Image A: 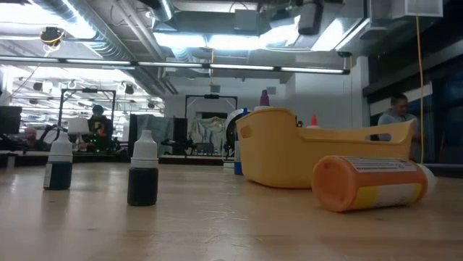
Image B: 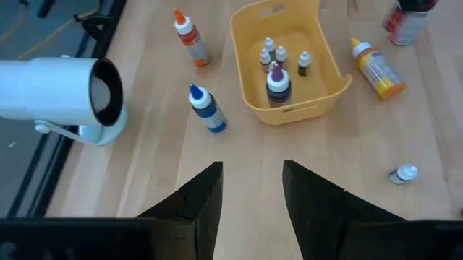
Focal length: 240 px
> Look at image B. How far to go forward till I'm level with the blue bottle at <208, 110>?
around 8.9in
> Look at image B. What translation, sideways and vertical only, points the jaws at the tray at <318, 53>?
right: 5.1in; up: 1.8in
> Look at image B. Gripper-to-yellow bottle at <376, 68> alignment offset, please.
right: 7.9in; up: 1.1in
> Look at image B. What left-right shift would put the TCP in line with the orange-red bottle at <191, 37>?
left: 3.3in
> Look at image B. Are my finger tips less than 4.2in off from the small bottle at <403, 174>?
no
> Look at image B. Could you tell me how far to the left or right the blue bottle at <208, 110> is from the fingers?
left: 1.9in
